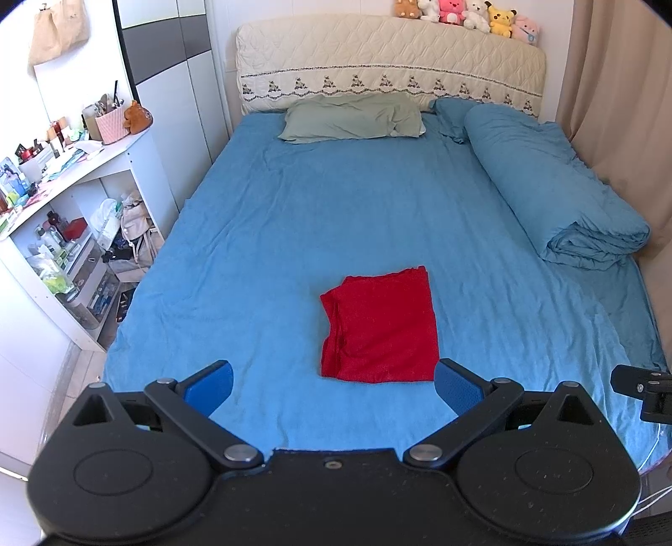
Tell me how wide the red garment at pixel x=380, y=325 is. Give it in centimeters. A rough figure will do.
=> approximately 23 centimeters
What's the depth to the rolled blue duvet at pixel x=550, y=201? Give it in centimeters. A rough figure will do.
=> approximately 77 centimeters
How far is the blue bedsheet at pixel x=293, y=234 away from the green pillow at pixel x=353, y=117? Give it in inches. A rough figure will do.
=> approximately 31 inches
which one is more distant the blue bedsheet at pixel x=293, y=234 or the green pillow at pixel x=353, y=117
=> the green pillow
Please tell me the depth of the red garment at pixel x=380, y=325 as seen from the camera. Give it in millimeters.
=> approximately 665 millimeters
